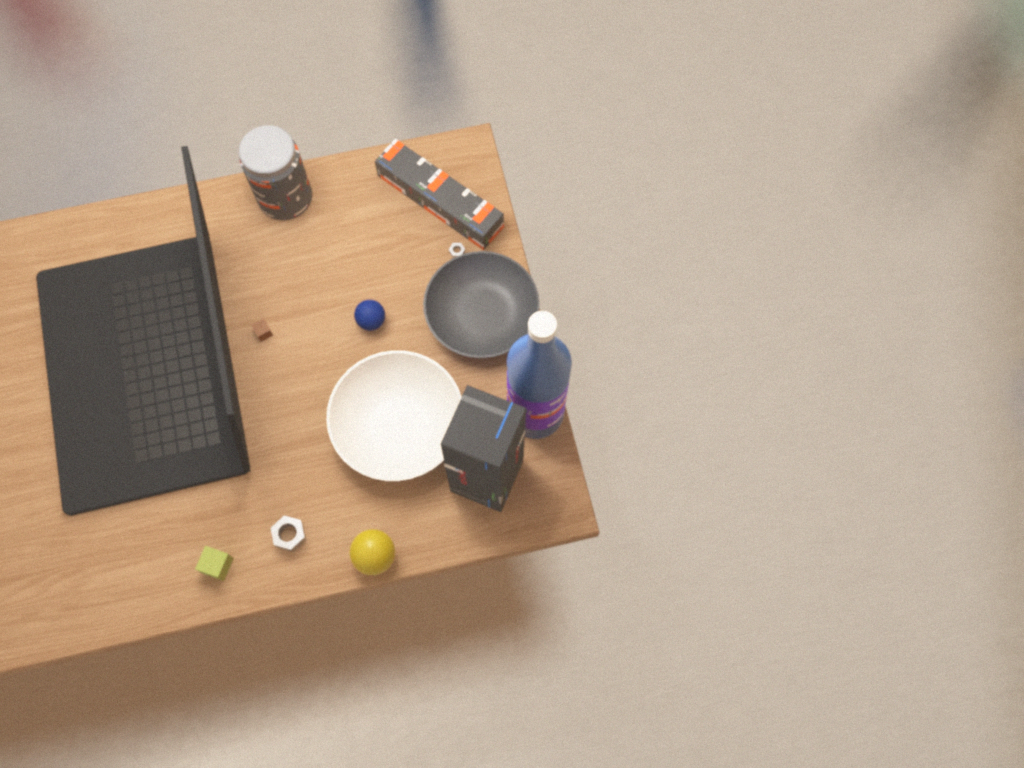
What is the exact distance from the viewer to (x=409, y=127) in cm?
235.0

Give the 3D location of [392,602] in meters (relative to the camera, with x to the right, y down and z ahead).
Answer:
(-0.225, 0.411, 2.001)

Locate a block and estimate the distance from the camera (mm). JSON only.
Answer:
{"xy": [214, 563], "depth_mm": 1323}

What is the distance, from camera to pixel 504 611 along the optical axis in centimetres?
199.6

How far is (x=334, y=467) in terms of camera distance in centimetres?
139.7

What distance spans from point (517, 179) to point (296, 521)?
1.173 m

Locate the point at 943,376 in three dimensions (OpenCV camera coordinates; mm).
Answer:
(874, -15, 2157)

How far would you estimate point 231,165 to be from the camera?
2.316 metres

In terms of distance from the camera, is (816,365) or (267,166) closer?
(267,166)

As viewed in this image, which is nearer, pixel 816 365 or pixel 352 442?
pixel 352 442

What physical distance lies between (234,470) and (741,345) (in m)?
1.165

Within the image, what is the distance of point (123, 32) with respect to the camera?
7.981ft

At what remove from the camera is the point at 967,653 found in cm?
197.3

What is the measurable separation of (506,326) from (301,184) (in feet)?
1.125

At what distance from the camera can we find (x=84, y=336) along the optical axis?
4.743 feet

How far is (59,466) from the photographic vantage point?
138.4 cm

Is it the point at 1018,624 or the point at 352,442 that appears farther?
the point at 1018,624

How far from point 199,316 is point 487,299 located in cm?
39.4
